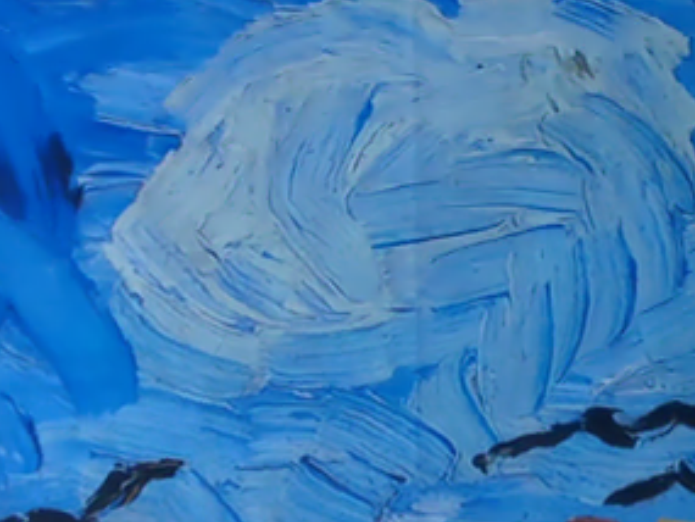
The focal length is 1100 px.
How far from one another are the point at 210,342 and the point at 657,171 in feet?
0.595

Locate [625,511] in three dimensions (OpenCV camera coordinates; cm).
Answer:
(10.5, 9.6, 41.0)

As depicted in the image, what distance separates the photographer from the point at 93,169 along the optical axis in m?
0.436

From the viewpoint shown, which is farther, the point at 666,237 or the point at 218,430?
the point at 218,430

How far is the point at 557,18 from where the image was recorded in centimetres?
40.8

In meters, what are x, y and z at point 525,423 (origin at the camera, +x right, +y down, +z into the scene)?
(0.067, 0.062, 0.415)

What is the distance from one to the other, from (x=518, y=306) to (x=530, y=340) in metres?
0.014

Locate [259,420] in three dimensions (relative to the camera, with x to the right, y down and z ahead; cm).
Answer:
(-3.3, 6.1, 43.0)

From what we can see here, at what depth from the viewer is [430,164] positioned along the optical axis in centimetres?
41.7

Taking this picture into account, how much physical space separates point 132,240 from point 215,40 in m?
0.081

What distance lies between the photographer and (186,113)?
0.430m

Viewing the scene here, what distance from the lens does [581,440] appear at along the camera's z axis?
41.2 centimetres

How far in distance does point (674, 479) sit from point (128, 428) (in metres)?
0.209

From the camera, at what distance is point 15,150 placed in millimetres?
440

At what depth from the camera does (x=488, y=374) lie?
41.5 centimetres

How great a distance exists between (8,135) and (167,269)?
7.7 cm

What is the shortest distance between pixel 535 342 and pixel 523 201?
0.177 ft

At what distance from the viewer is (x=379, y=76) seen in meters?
0.419

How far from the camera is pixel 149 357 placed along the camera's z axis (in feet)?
1.429
